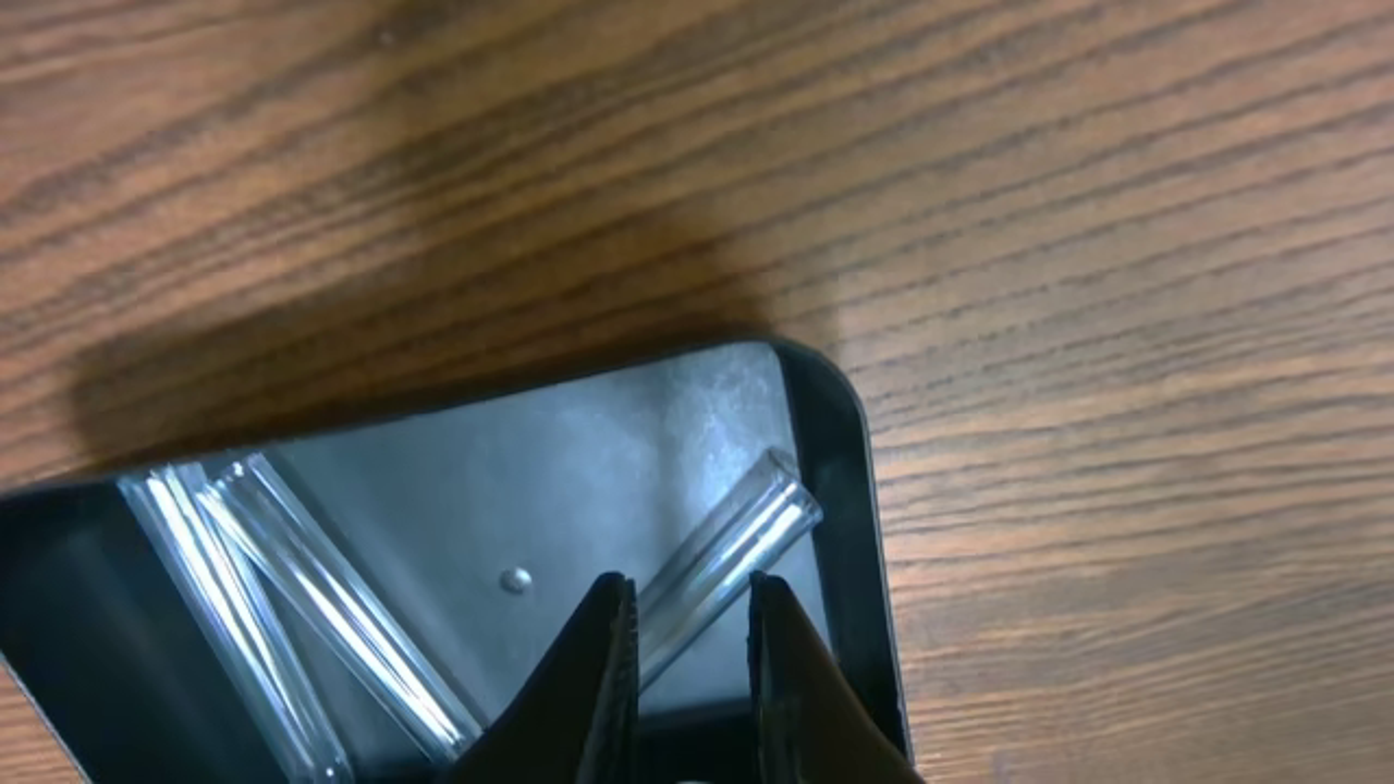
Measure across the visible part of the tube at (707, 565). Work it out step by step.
Actual size: about 2.1 cm
Edges: (684, 542), (738, 596)
Apparent size = sqrt((738 - 684)^2 + (596 - 542)^2) = 76 px
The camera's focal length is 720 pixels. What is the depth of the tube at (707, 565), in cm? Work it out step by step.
Distance = focal length * actual size / apparent size = 720 * 2.1 / 76 = 19.9 cm
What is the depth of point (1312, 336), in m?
0.174
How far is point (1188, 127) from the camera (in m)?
0.157
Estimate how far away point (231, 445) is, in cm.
17.6
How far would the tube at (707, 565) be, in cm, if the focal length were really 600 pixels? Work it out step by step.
Distance = focal length * actual size / apparent size = 600 * 2.1 / 76 = 16.6 cm
